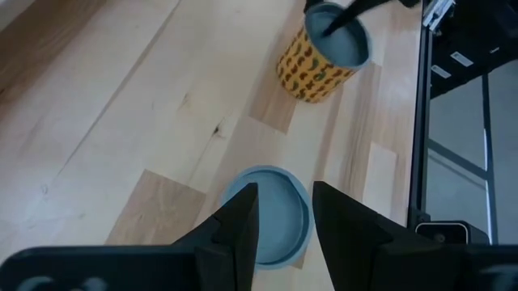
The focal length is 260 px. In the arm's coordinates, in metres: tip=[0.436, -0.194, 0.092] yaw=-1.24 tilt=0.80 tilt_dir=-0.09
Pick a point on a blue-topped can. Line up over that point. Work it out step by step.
Blue-topped can: at (271, 212)
Where the gripper would land: (225, 217)
Gap right in the picture ~ 0.025 m
Gap up in the picture ~ 0.001 m
Picture right, in the arm's axes = (cos(yaw), sin(yaw)) = (cos(-1.24), sin(-1.24)) = (0.325, -0.946)
Picture up, in the arm's axes = (-sin(yaw), cos(yaw)) = (0.946, 0.325)
Move = gap right * picture right + gap up * picture up = 0.025 * (0.325, -0.946) + 0.001 * (0.946, 0.325) = (0.009, -0.023) m
New position = tip + move = (0.436, -0.194) + (0.009, -0.023) = (0.445, -0.217) m
Distance to move = sqrt(0.009**2 + (-0.023)**2) = 0.025 m
Lined up before moving (within 0.02 m)? 0.025 >= 0.02, so no
